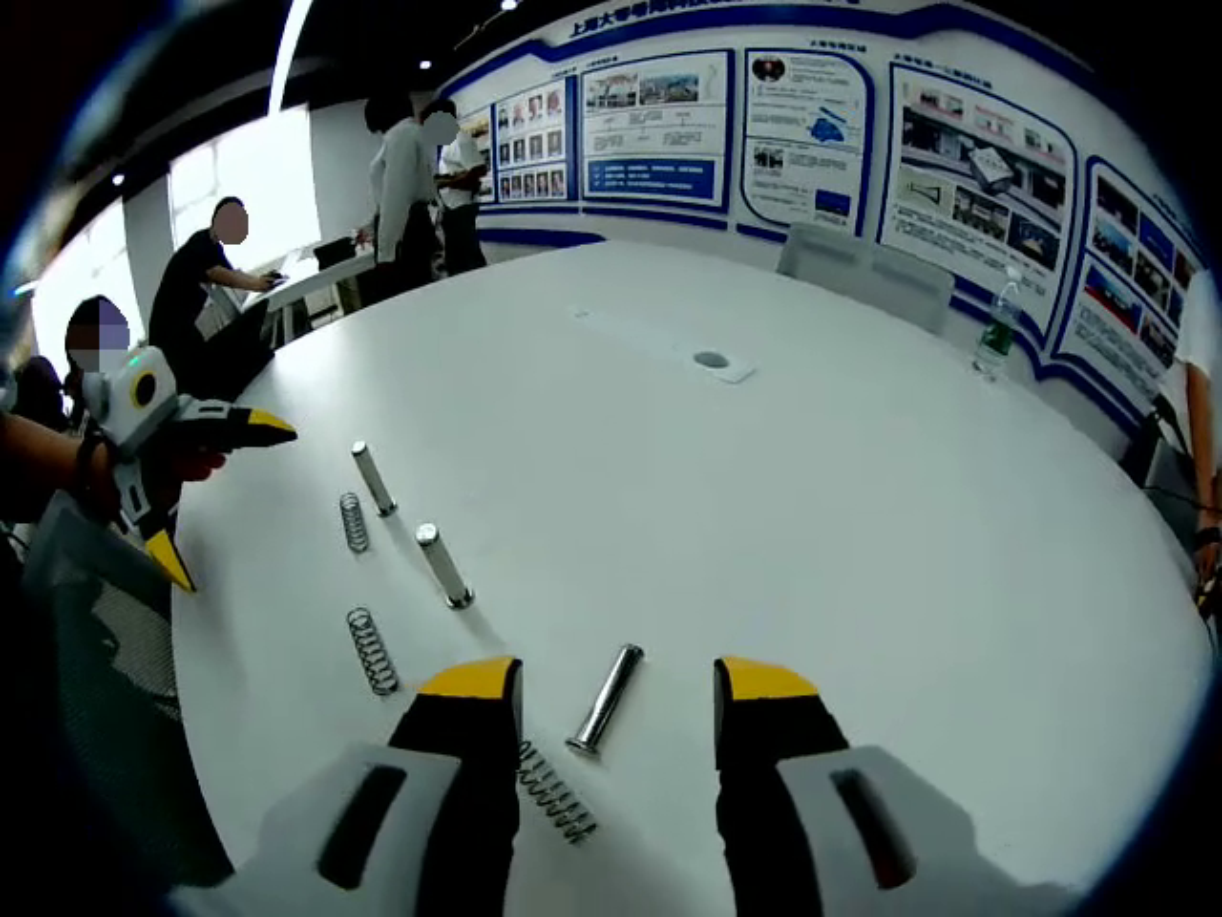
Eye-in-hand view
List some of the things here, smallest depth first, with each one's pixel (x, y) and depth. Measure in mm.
metal coil spring: [539, 780], 137 mm
silver metal pin: [587, 740], 144 mm
metal coil spring: [377, 665], 171 mm
silver metal pin: [457, 593], 199 mm
silver metal pin: [363, 459], 222 mm
metal coil spring: [352, 518], 246 mm
grey chair: [896, 283], 658 mm

